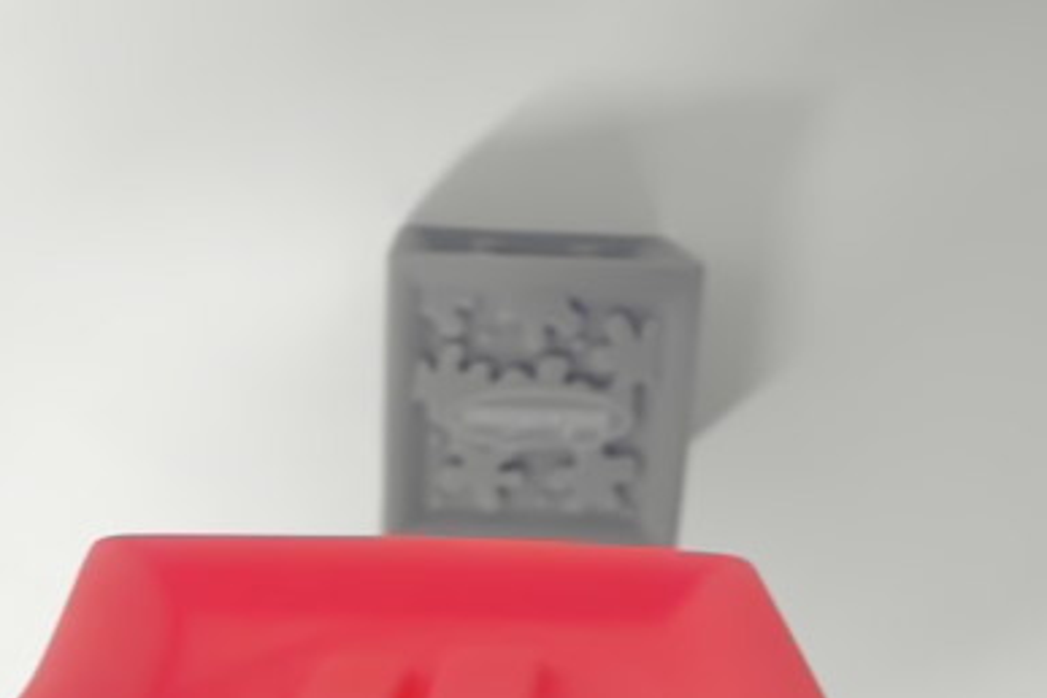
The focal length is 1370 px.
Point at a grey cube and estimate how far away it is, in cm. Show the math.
Pixel: (542, 350)
Edge pixels: (388, 379), (691, 391)
Span in pixels = √((691 - 388)² + (391 - 379)²) = 303 px
Physical span ≈ 5.4 cm
Depth = focal length × physical span / span in pixels = 1370 × 5.4 / 303 = 24.4 cm
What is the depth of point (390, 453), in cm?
24.7
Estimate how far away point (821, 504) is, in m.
0.302
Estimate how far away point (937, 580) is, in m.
0.306
